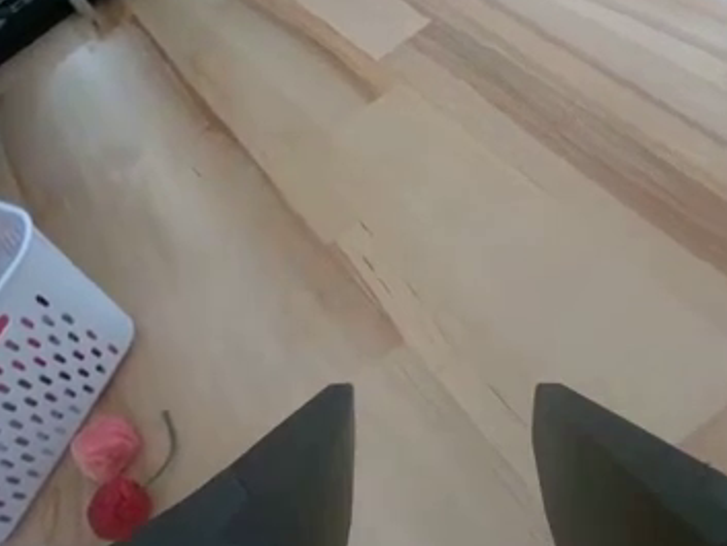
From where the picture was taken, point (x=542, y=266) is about 28.5 cm away.
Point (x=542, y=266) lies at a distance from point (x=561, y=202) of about 3.4 cm.
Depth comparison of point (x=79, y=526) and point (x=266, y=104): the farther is point (x=266, y=104).
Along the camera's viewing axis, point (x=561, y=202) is 29.9 cm out.
